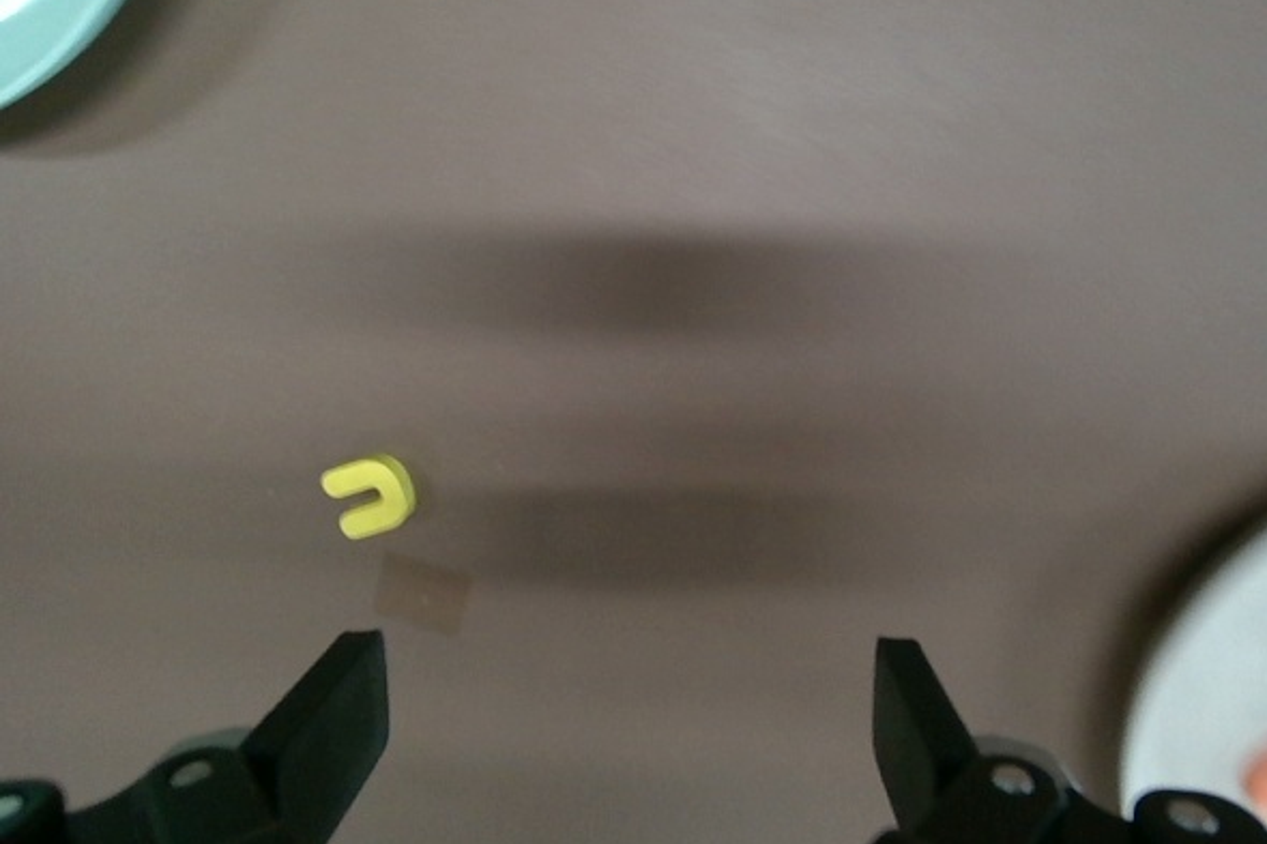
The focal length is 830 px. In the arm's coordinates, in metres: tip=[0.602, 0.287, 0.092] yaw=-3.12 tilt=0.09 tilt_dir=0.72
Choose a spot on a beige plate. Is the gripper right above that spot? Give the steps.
Beige plate: at (1257, 660)
Going straight down, the gripper lands at: (677, 489)
Offset right in the picture ≈ 0.179 m
Offset up in the picture ≈ -0.053 m
Picture right, in the arm's axes = (cos(yaw), sin(yaw)) = (cos(-3.12), sin(-3.12)) = (-1.000, -0.022)
Picture up, in the arm's axes = (-sin(yaw), cos(yaw)) = (0.022, -1.000)
Move = offset right × picture right + offset up × picture up = 0.179 × (-1.000, -0.022) + (-0.053) × (0.022, -1.000) = (-0.180, 0.049) m
New position = tip + move = (0.602, 0.287) + (-0.180, 0.049) = (0.422, 0.336) m
Length of the move = √((-0.180)² + 0.049²) = 0.187 m
Lined up (within 0.02 m)? 0.187 ≥ 0.02, so no
